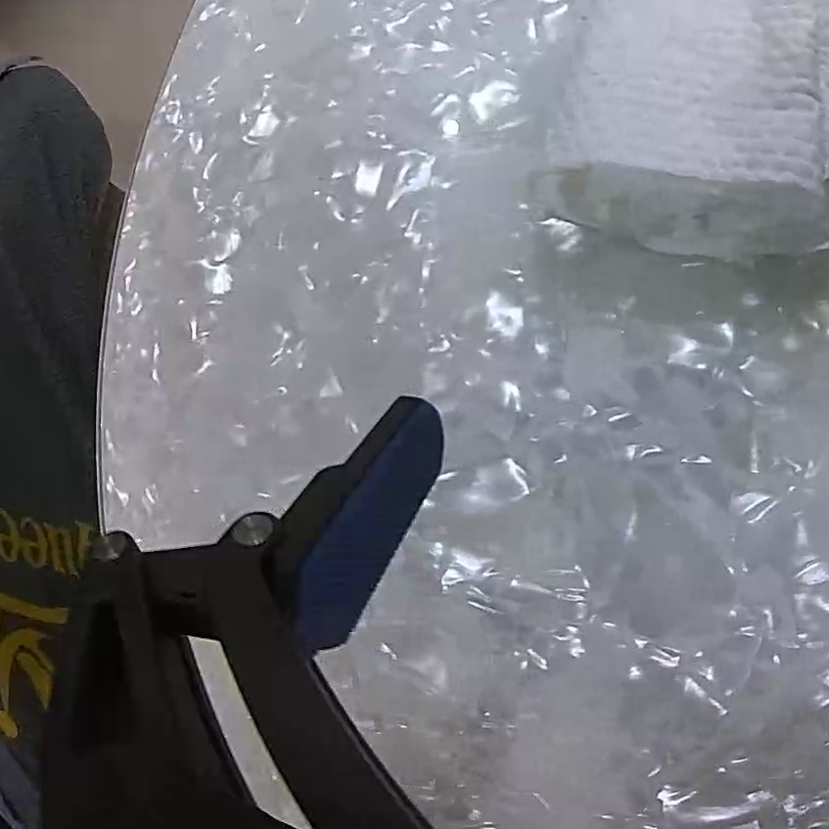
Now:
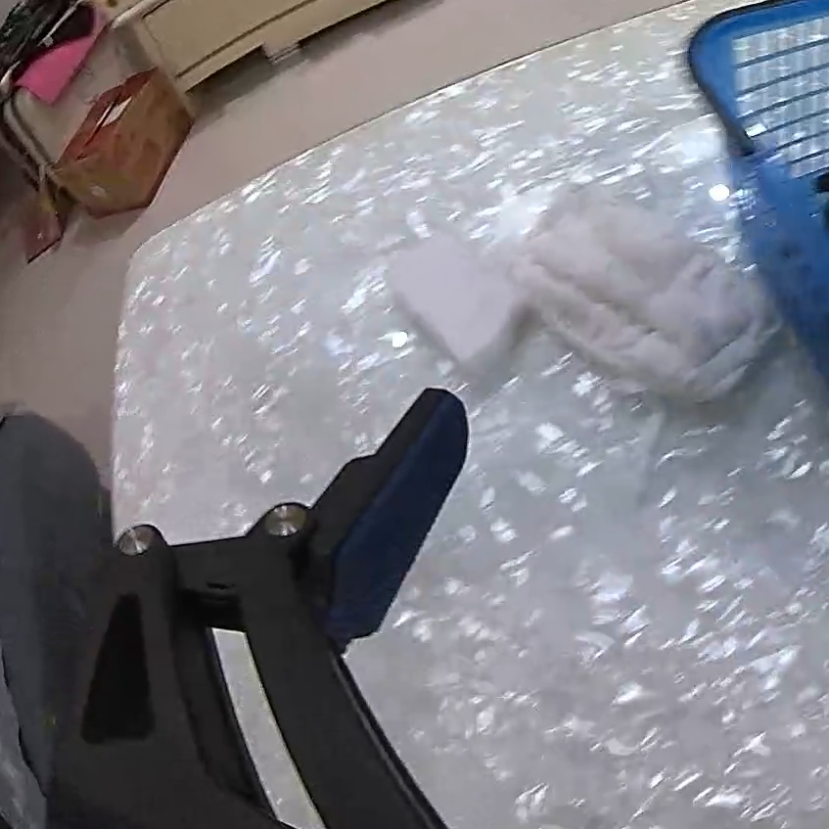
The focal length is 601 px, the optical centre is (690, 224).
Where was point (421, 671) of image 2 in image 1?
[800, 490]
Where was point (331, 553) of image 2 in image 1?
on the gripper
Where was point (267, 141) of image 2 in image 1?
out of view
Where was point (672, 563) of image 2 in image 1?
out of view
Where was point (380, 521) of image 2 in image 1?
on the gripper
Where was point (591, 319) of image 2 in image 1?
out of view
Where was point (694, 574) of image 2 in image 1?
out of view
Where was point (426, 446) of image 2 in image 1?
on the gripper
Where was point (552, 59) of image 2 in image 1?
out of view
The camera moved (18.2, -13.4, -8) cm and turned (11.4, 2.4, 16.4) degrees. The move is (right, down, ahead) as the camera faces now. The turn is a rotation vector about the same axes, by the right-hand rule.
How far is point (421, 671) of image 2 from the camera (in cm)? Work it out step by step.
In image 1: (800, 490)
Lens distortion: too large to triangulate
Depth by eye ≈ 21.5 cm
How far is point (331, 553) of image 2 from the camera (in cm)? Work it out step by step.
In image 1: it moves with the camera, so can't triangulate
Depth by eye ≈ 6.2 cm
